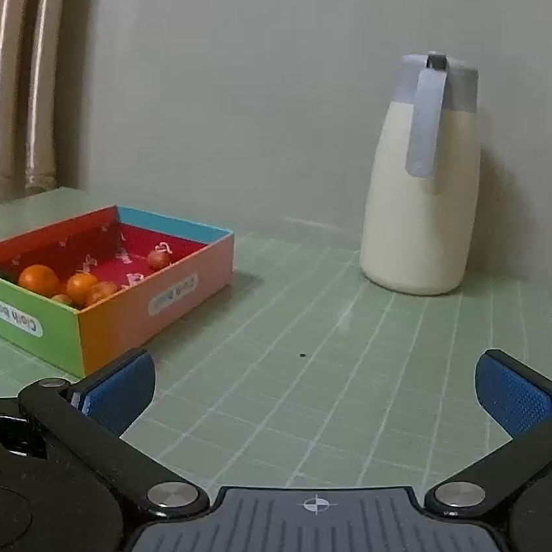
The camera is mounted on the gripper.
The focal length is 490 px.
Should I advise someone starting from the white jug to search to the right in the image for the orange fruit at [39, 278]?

no

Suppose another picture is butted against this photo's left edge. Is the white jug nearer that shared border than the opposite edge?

no

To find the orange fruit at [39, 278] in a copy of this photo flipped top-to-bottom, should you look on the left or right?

left

